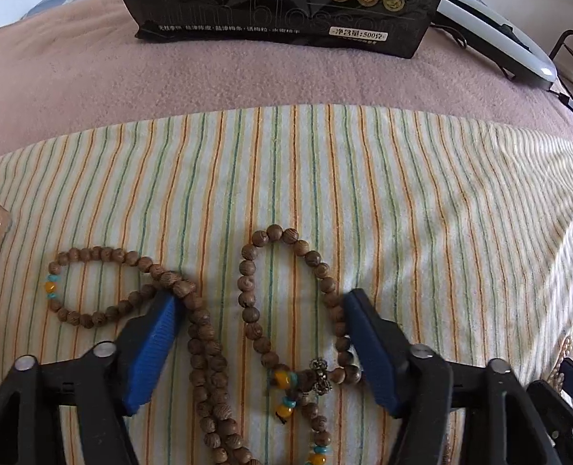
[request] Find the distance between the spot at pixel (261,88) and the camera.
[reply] Approximately 160mm
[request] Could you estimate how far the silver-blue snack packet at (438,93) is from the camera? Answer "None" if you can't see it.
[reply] None
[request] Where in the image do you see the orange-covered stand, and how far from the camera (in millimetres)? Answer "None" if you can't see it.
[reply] None
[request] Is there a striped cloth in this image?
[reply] Yes
